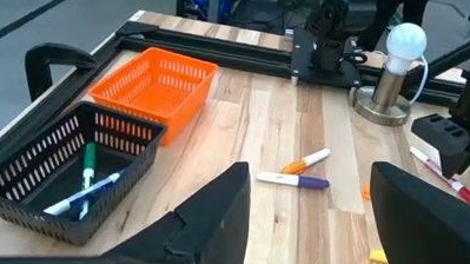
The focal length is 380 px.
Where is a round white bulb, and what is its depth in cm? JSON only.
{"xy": [406, 39], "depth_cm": 55.8}
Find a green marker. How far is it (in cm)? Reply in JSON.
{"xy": [90, 157], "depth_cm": 43.4}
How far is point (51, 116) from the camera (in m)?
0.480
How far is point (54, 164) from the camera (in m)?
0.412
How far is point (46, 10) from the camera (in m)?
2.725
